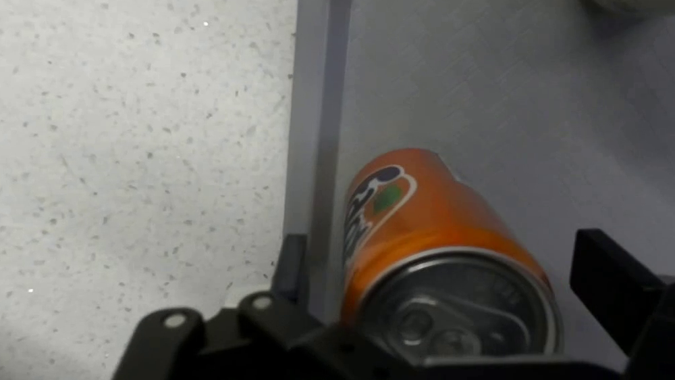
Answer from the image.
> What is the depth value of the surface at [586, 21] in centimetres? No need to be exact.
20 cm.
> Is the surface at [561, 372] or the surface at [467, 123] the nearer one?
The surface at [561, 372].
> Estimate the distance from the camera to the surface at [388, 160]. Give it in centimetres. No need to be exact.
19 cm.
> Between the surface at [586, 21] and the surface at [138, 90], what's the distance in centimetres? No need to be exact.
19 cm.
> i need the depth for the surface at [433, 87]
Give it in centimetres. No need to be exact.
20 cm.
